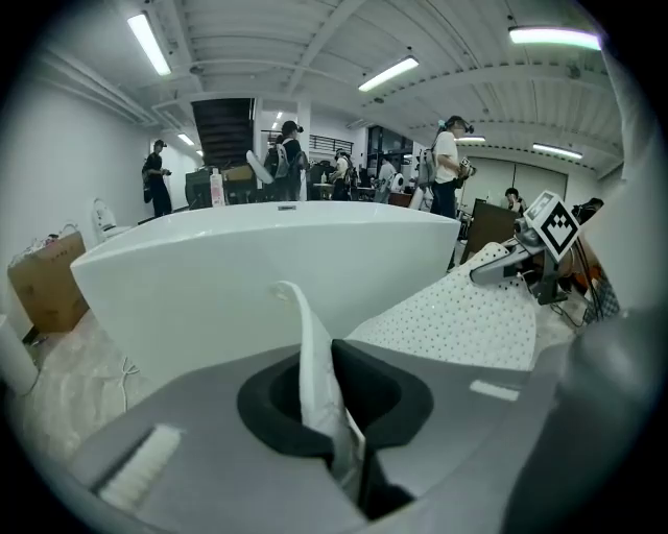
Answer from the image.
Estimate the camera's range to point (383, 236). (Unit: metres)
0.44

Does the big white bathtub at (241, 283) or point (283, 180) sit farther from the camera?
point (283, 180)

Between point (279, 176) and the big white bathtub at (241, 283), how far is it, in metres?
1.74

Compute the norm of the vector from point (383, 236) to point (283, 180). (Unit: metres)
1.69

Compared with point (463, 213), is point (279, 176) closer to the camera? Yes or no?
yes

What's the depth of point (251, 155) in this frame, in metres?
1.35

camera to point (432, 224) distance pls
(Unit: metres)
0.54

